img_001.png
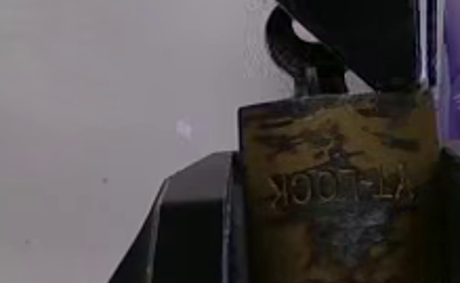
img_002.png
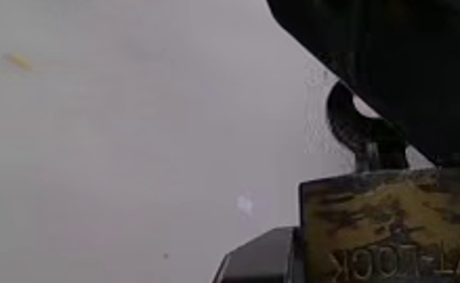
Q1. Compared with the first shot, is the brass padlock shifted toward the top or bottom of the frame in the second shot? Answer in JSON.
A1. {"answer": "bottom"}

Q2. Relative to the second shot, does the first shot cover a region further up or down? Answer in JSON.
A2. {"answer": "down"}

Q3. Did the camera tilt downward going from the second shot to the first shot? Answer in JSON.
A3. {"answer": "yes"}

